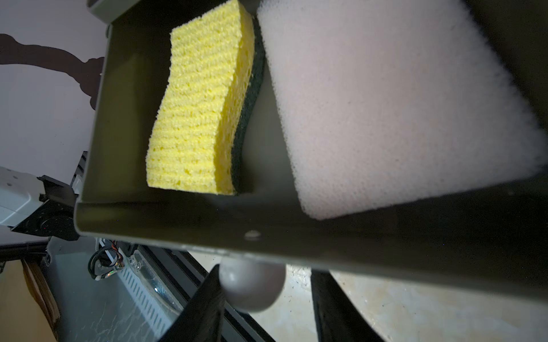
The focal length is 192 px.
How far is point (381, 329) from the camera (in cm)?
19.2
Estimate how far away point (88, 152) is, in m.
0.114
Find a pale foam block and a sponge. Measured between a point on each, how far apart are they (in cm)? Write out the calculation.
Pale foam block: pixel (400, 104), depth: about 7.8 cm
Sponge: pixel (199, 118), depth: about 11.7 cm
Difference in the image plane: about 9.5 cm
Depth difference = 11.7 - 7.8 = 3.9 cm
Straight-line distance = sqrt(difference in the image plane^2 + depth difference^2) = sqrt(9.5^2 + 3.9^2) = 10.3 cm
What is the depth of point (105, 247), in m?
0.441
